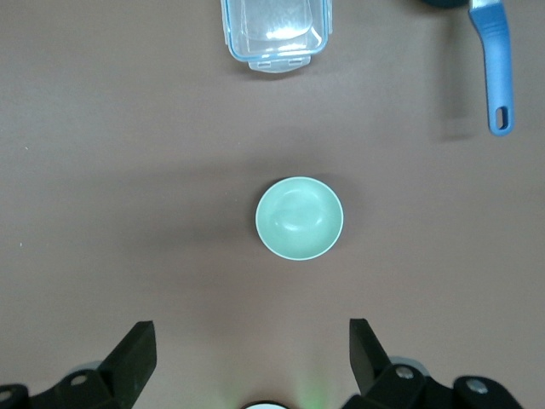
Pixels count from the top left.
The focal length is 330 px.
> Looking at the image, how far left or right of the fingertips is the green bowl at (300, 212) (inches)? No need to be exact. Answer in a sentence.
The left/right gap between the gripper fingers and the green bowl at (300, 212) measures 2 inches right.
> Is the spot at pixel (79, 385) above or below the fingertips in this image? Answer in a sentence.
The spot at pixel (79, 385) appears below the fingertips in the image.
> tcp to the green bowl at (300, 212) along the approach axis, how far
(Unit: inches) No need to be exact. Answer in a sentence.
The along-axis distance from the fingertips to the green bowl at (300, 212) works out to 15 inches.
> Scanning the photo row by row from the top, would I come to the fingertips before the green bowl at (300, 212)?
No.
